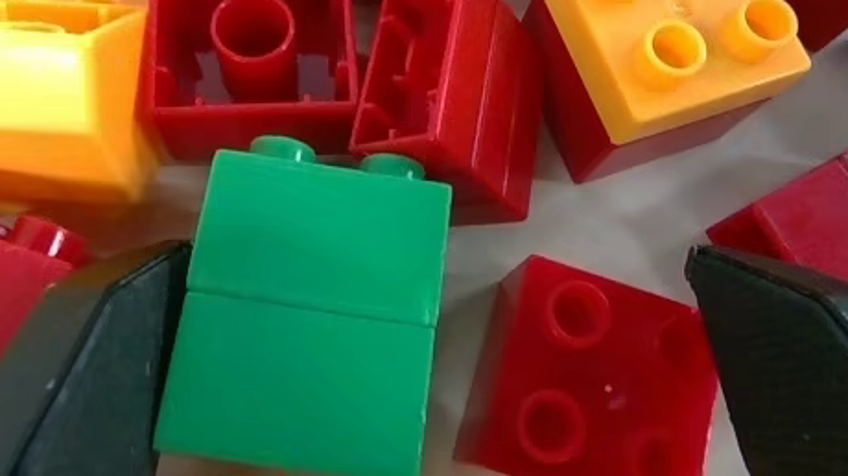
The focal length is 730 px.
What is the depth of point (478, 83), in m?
0.104
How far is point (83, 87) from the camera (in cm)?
9.1
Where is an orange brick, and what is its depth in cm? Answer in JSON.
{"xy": [673, 24], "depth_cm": 9.9}
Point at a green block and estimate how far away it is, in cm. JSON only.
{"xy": [282, 386], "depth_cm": 8.5}
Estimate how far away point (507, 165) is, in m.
0.110
